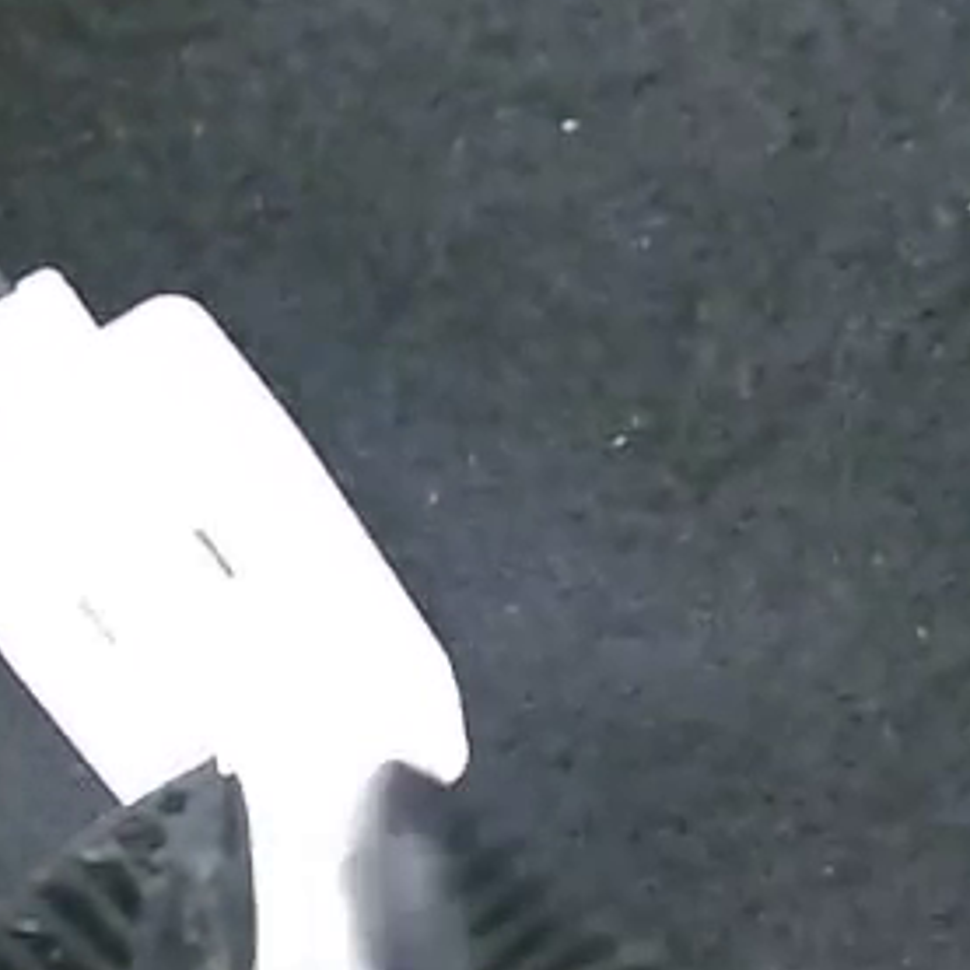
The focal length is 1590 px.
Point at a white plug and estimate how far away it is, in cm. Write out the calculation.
Position in the image: (138, 520)
Edges: (103, 780), (409, 595)
Apparent size = sqrt((409 - 103)^2 + (780 - 595)^2) = 358 px
Real size ≈ 3.3 cm
Distance = focal length * real size / apparent size = 1590 * 3.3 / 358 = 14.7 cm
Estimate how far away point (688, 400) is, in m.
0.150
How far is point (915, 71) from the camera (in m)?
0.138
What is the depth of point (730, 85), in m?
0.138
